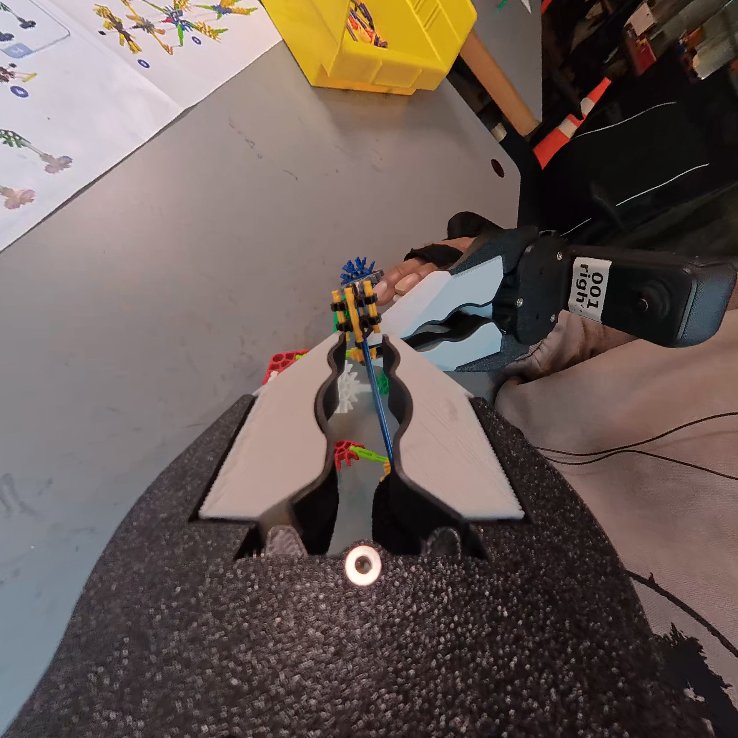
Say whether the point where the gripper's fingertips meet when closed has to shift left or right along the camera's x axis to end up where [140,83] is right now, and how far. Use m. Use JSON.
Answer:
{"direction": "left", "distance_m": 0.160}

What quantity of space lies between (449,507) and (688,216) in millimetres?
1665

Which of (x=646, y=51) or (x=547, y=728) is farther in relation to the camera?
(x=646, y=51)

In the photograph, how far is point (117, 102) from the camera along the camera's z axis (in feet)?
0.670

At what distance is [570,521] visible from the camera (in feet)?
0.206

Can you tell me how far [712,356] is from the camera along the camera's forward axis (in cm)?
23.5

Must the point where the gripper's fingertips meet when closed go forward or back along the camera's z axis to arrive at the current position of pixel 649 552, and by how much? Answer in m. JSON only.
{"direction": "forward", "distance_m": 0.054}

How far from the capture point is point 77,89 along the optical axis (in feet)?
0.632

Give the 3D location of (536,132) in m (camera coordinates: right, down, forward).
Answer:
(0.759, -1.074, 1.408)

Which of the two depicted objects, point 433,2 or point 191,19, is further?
point 433,2

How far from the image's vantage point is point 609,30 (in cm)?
287.7

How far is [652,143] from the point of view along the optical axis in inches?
41.81

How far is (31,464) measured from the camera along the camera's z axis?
0.141 m

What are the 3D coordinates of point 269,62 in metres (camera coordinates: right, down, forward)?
(-0.094, -0.290, 0.293)

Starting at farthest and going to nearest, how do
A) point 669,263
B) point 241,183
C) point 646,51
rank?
point 646,51 → point 241,183 → point 669,263

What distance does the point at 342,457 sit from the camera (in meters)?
0.213

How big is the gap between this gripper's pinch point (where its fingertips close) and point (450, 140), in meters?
0.467

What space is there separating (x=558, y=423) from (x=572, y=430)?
0.013 meters

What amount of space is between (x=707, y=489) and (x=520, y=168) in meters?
1.402

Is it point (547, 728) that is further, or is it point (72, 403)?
point (72, 403)

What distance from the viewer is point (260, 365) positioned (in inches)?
8.40

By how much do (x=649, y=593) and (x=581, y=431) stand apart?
4.60 inches

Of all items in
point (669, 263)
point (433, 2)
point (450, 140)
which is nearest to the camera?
point (669, 263)

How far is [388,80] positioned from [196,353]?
36.8 centimetres

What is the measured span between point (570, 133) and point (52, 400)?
2.726 m

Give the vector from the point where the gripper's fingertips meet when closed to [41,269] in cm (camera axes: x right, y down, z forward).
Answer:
(-17.1, -3.7, 0.8)

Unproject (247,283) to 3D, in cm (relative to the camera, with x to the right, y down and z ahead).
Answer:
(-8.8, -6.1, 22.3)
